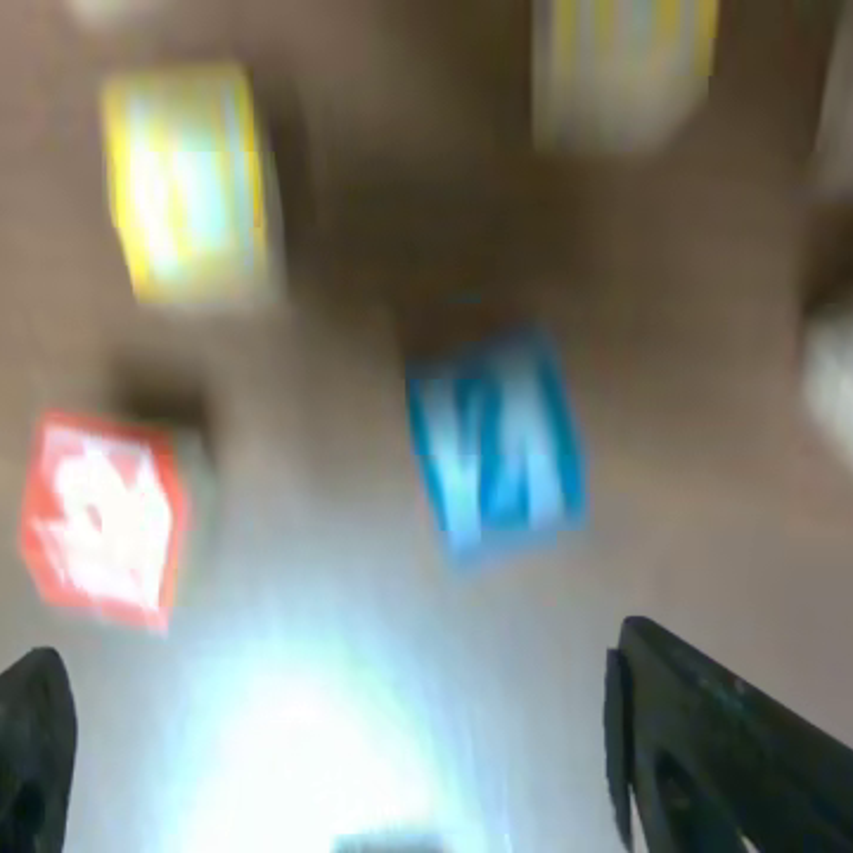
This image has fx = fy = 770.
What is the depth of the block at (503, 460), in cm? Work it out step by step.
Physical size ≈ 3.9 cm
Edges: (469, 350), (528, 540)
Size in pixels = sqrt((528 - 469)^2 + (540 - 350)^2) = 199 px
Depth = focal length * physical size / size in pixels = 770 * 3.9 / 199 = 15.1 cm
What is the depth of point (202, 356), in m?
0.185
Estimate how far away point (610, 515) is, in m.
0.177
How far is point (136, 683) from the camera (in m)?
0.190
